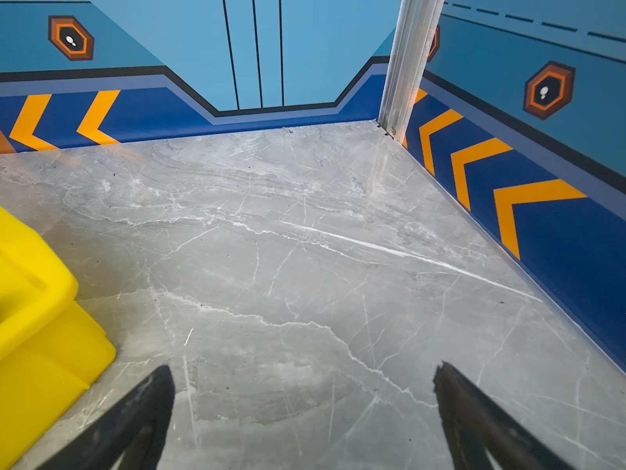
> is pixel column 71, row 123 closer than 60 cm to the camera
Yes
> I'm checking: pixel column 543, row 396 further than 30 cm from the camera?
No
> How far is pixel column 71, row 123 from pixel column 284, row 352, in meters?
Just about 0.437 m.
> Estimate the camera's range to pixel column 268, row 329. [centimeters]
That's 19.5 cm.
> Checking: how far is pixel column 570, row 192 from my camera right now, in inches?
I'd say 10.1 in.
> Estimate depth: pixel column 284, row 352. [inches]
It's about 7.3 in away.
